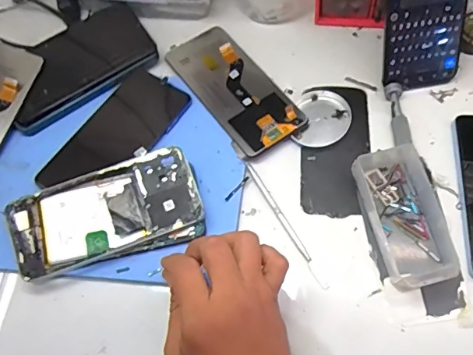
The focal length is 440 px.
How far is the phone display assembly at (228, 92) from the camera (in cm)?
44.6
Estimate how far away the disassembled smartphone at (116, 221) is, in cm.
38.4
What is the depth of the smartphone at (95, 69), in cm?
43.6
